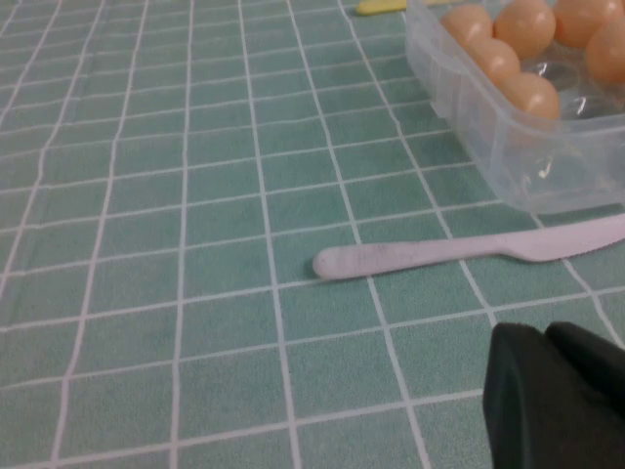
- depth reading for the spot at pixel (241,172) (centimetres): 38.9
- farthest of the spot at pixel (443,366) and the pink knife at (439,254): pink knife at (439,254)
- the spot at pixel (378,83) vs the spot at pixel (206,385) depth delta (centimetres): 20.1
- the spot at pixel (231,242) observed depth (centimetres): 33.7
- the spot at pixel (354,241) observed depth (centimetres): 32.7
